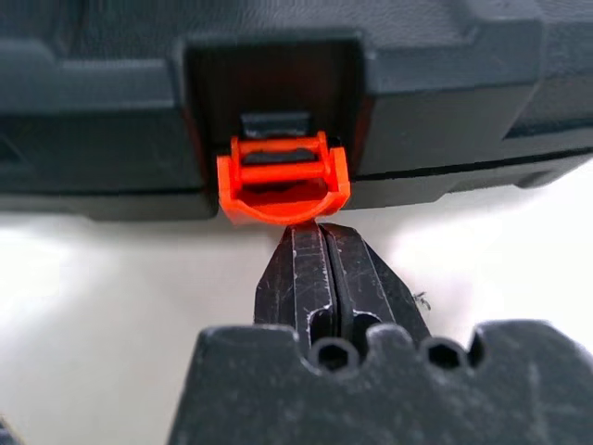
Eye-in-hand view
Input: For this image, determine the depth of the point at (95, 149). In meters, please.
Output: about 0.069 m
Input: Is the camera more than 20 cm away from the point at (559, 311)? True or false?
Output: false
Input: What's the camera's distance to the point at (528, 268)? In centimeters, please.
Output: about 11.0 cm
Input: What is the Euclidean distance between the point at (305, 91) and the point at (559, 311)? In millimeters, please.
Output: about 97 mm
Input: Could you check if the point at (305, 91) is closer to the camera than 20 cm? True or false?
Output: true
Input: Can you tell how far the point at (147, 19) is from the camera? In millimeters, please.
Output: about 65 mm
